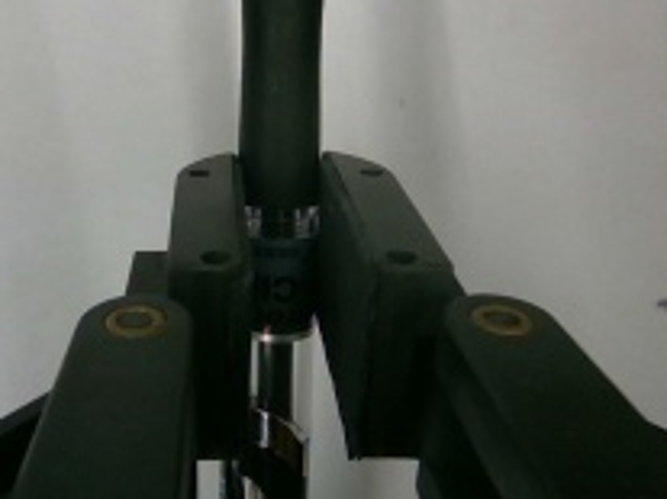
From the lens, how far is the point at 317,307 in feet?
0.341

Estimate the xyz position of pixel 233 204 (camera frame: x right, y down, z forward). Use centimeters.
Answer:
(-1.3, -0.6, 9.2)

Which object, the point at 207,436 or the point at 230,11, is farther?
the point at 230,11

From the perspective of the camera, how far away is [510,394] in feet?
0.221

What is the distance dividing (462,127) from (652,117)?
0.037 meters

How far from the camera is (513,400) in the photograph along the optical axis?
67 millimetres

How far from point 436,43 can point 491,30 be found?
0.44 inches

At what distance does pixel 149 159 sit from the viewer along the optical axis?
0.488 ft

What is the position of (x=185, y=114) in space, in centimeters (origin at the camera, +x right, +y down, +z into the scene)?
(-3.2, -2.9, 14.8)

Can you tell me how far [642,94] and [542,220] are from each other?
1.24 inches

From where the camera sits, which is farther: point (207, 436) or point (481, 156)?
point (481, 156)

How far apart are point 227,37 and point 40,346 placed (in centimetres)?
8.1

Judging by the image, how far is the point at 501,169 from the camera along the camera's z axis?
15.1 centimetres

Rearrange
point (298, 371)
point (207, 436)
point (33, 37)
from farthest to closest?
point (33, 37)
point (298, 371)
point (207, 436)

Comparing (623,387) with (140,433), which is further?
(623,387)

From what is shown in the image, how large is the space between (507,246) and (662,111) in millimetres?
40

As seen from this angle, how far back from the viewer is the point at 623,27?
149mm

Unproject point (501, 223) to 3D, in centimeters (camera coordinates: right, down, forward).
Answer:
(3.4, -0.5, 15.2)

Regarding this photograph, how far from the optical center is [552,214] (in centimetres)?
15.2

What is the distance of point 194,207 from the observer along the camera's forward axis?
0.091 meters

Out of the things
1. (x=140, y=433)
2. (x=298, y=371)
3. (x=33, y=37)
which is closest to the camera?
(x=140, y=433)

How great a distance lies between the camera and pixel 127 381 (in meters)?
0.064

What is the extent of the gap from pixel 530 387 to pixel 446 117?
91 millimetres
